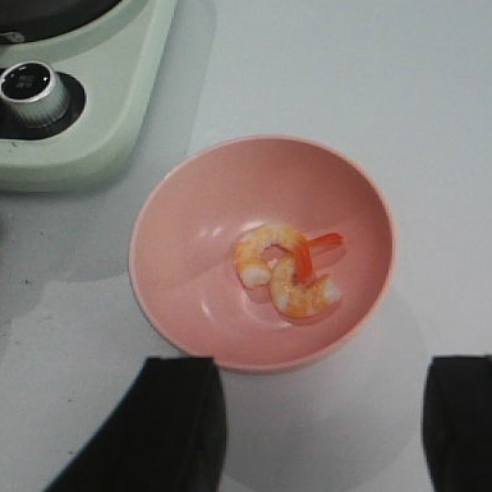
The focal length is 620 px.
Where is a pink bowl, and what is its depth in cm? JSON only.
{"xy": [243, 184], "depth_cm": 36.5}
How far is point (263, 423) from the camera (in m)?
0.33
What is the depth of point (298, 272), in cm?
35.9
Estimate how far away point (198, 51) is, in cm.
46.5
